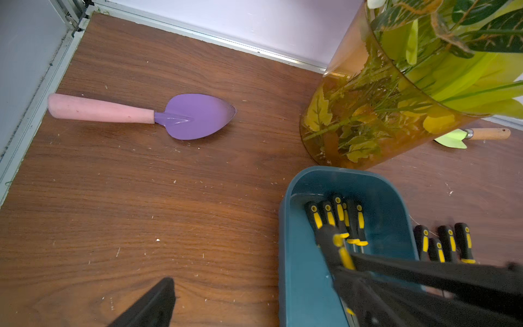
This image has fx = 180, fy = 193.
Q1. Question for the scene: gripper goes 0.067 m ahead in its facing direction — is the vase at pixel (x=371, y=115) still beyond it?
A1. Yes

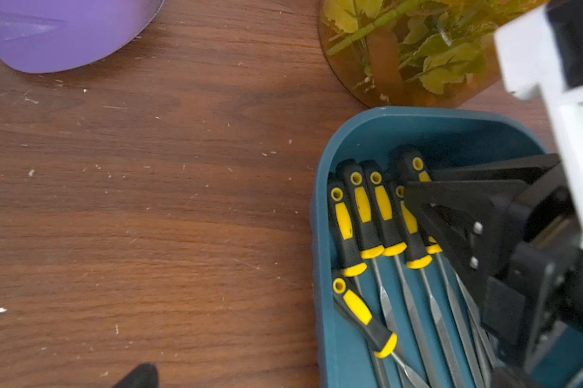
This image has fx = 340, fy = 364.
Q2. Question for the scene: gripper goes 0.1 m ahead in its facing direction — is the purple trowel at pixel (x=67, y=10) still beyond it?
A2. Yes

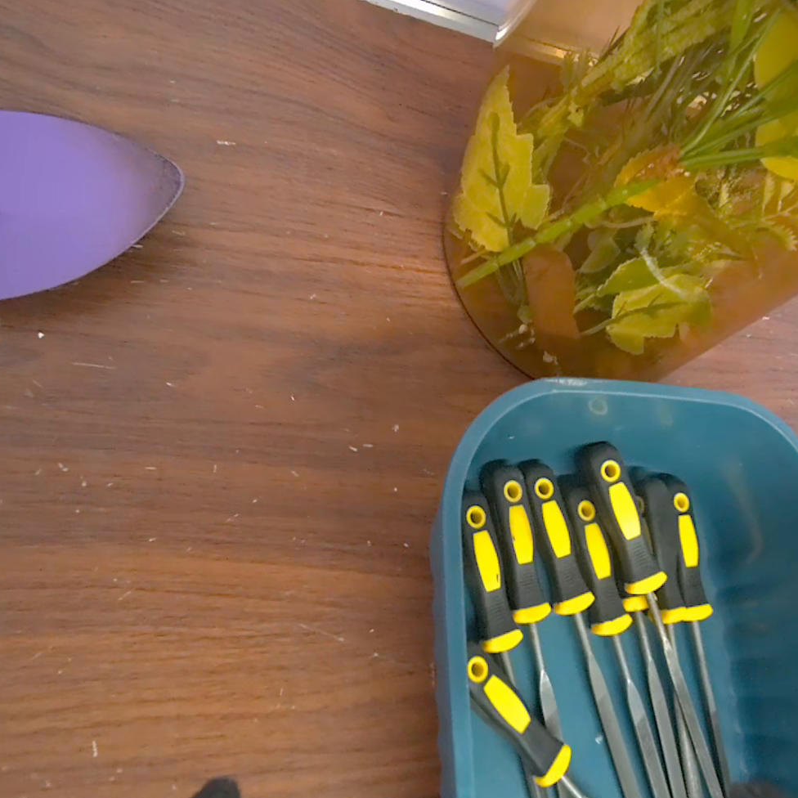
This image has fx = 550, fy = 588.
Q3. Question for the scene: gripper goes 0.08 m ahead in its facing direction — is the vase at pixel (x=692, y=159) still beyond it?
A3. Yes

